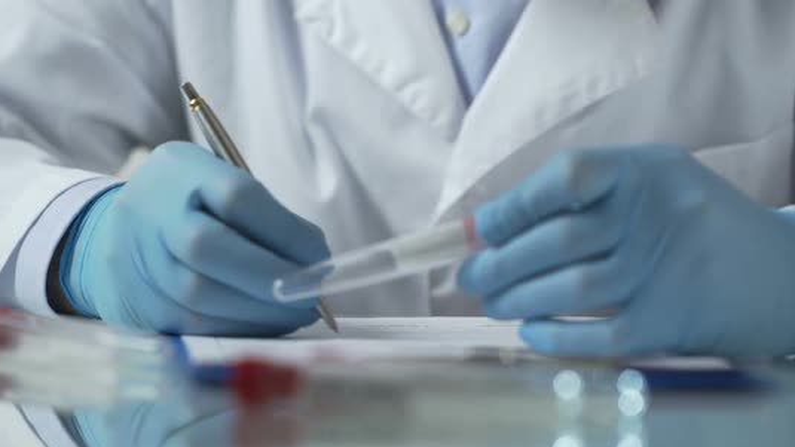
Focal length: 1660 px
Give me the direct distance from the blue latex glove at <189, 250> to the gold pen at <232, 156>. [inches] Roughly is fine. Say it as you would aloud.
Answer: Three inches
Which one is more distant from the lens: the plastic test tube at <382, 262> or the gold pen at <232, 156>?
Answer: The gold pen
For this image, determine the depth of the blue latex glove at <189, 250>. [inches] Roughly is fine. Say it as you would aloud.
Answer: Twenty-nine inches
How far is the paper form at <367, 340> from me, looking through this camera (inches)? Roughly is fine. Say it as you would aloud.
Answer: Twenty-nine inches
